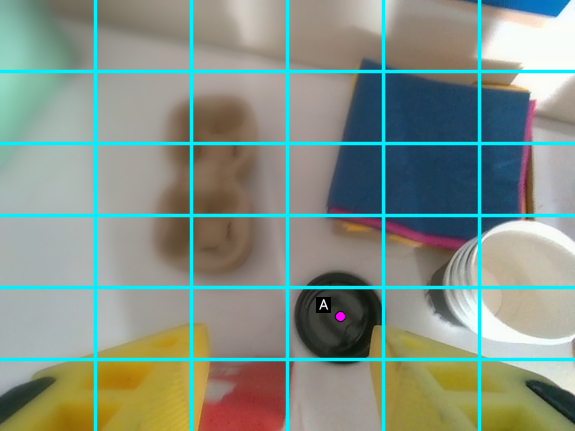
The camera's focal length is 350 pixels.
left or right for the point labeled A right
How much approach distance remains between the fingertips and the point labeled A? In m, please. 0.210
